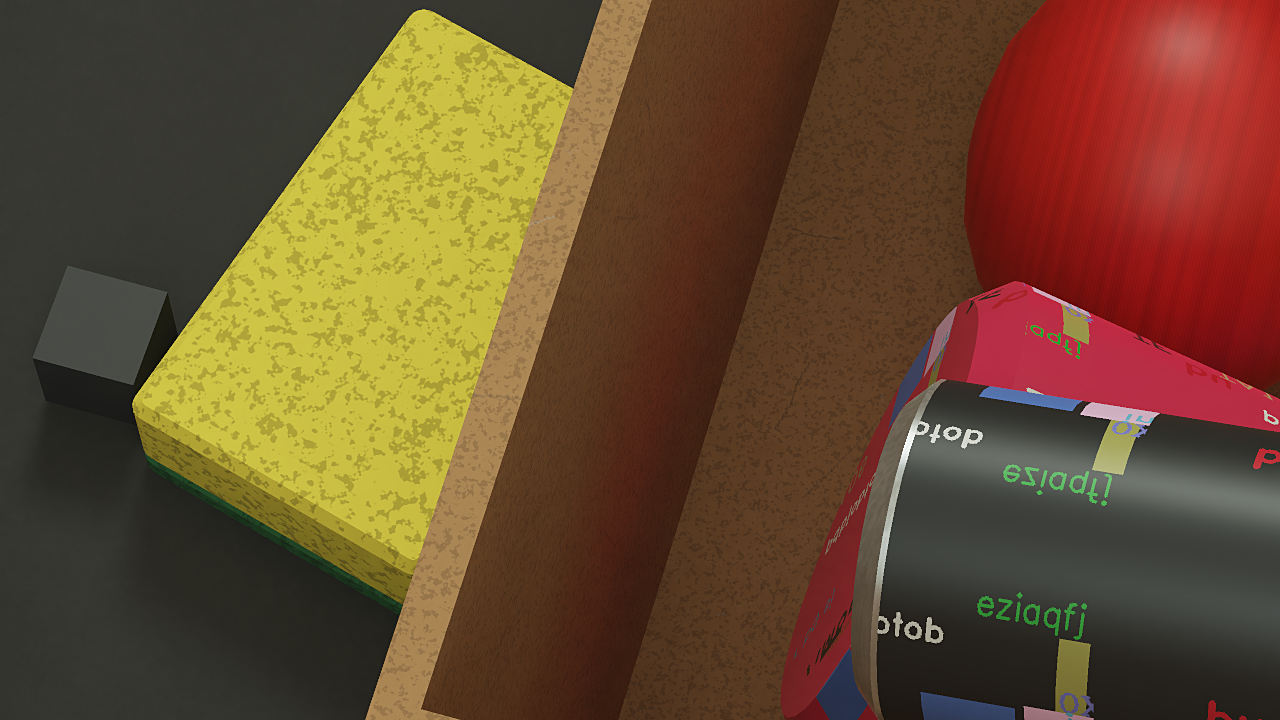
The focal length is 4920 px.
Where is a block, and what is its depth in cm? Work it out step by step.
Position in the image: (102, 343)
Edge pixels: (87, 411), (123, 280)
Apparent size = sqrt((123 - 87)^2 + (411 - 280)^2) = 136 px
Actual size ≈ 2.6 cm
Distance = focal length * actual size / apparent size = 4920 * 2.6 / 136 = 94.1 cm
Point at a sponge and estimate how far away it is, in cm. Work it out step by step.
Position in the image: (362, 312)
Edge pixels: (253, 529), (525, 63)
Apparent size = sqrt((525 - 253)^2 + (529 - 63)^2) = 540 px
Actual size ≈ 10.0 cm
Distance = focal length * actual size / apparent size = 4920 * 10.0 / 540 = 91.1 cm
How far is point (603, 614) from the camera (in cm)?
82.9
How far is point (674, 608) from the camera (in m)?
0.898
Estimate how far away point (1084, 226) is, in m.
0.853
